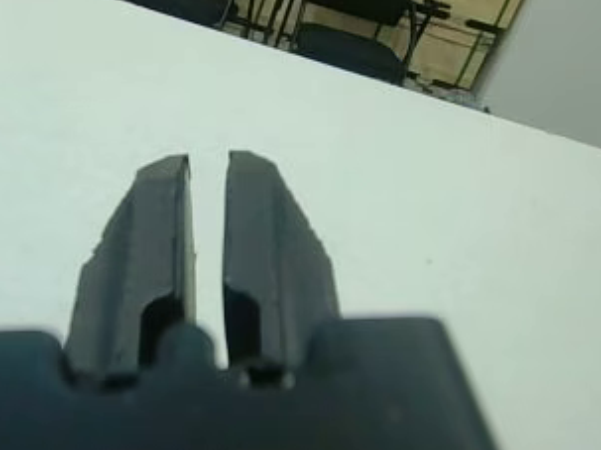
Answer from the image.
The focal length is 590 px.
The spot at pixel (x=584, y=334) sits 33.2 cm from the camera.
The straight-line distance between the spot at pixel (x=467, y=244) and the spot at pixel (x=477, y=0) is 249.0 cm.
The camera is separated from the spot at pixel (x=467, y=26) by 263.3 cm.
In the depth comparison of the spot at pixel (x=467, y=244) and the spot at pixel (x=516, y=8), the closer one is the spot at pixel (x=467, y=244).
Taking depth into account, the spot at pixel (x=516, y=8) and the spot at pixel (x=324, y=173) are 250.6 cm apart.
